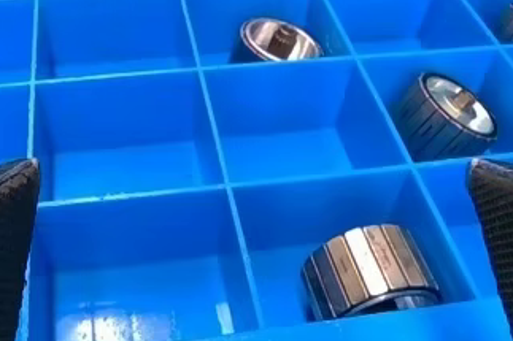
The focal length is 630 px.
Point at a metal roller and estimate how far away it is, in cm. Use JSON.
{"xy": [370, 270], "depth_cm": 16.1}
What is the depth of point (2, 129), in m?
0.211
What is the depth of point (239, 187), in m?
0.177
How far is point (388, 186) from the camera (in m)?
0.185
